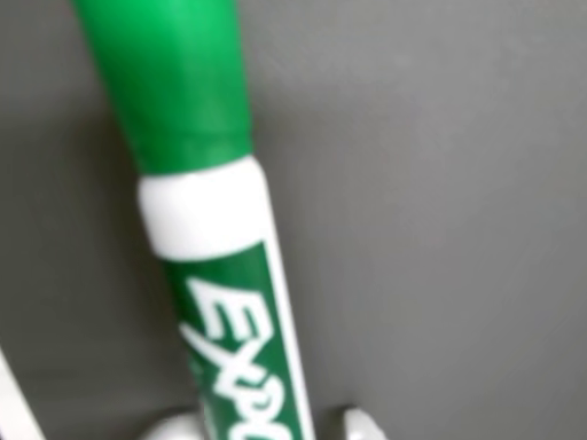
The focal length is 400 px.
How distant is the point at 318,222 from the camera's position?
0.064 metres

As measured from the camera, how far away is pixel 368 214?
62 millimetres

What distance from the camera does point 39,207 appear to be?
0.070m

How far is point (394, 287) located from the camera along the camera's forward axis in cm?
6.7

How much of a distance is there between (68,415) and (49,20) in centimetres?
7.9

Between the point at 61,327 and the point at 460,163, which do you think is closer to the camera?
the point at 460,163

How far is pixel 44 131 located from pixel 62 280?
2.8 centimetres

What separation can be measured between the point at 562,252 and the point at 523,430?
0.039m

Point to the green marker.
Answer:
(210, 173)

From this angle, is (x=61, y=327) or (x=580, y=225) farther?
(x=61, y=327)

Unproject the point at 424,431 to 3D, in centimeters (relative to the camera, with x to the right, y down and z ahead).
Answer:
(2.6, 4.2, 7.8)

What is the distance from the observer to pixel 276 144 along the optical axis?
2.38 inches

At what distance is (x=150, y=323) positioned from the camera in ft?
0.254

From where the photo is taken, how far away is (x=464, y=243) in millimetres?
62

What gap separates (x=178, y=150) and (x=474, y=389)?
6.6cm

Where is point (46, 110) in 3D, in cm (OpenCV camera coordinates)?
(-3.8, -1.7, 6.3)

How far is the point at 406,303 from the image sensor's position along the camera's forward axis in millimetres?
68
